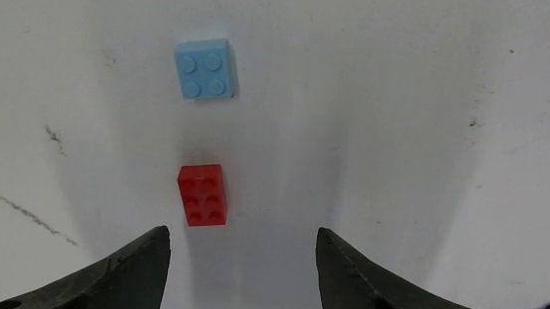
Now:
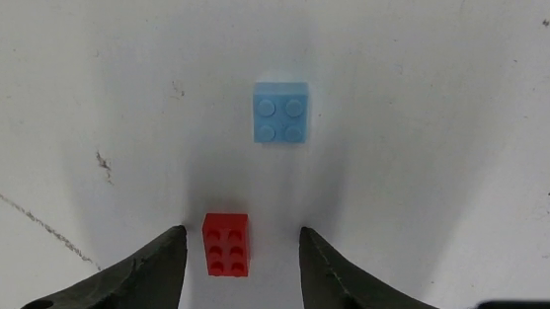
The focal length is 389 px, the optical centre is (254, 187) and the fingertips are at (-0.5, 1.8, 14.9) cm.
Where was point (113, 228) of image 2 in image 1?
[74, 199]
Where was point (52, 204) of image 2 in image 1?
[14, 182]
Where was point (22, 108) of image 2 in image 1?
out of view
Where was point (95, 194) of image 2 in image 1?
[51, 168]
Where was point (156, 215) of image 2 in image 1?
[113, 181]
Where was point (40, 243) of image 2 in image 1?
[9, 221]
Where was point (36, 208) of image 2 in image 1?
out of view
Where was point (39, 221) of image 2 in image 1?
[3, 199]
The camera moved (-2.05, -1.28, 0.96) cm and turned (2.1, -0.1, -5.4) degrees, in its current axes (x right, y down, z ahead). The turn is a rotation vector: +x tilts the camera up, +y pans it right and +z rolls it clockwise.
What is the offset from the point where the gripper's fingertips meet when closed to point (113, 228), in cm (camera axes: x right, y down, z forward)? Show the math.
In image 1: (74, 199)
Lens distortion: small
Without the rotation = (74, 199) rotated by (-2.1, 0.1, 5.4) degrees = (74, 196)
Shift in x = 74 − 113 = -39 px
Pixels from centre = 74 − 254 = -180 px
Depth = (focal length × move right − pixels from centre × move ahead) / shift = (389 × (-2.05) − (-180) × 0.96) / (-39) = (-797.45 − (-172.8)) / (-39) = -624.65 / (-39) = 16.0 cm
Right of the camera = (x − centre x) × depth / focal length = (113 − 254) × 16.0 / 389 = -5.8 cm
Down from the camera = (y − centre y) × depth / focal length = (228 − 187) × 16.0 / 389 = 1.7 cm
Offset = (right, down, depth) − fingertips = (-5.8, 1.7, 16.0) − (-0.5, 1.8, 14.9) = (-5.3, -0.1, 1.1) cm
Is that point where the fingertips would close? no
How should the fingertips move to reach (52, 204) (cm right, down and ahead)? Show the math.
In image 1: (14, 182)
Lens distortion: small
Without the rotation = (14, 182) rotated by (-2.1, 0.1, 5.4) degrees = (16, 174)
Shift in x = 16 − 52 = -36 px
Pixels from centre = 16 − 254 = -238 px
Depth = (focal length × move right − pixels from centre × move ahead) / shift = (389 × (-2.05) − (-238) × 0.96) / (-36) = (-797.45 − (-228.48)) / (-36) = -568.97 / (-36) = 15.8 cm
Right of the camera = (x − centre x) × depth / focal length = (52 − 254) × 15.8 / 389 = -8.2 cm
Down from the camera = (y − centre y) × depth / focal length = (204 − 187) × 15.8 / 389 = 0.7 cm
Offset = (right, down, depth) − fingertips = (-8.2, 0.7, 15.8) − (-0.5, 1.8, 14.9) = (-7.7, -1.1, 0.9) cm
Is that point where the fingertips would close? no
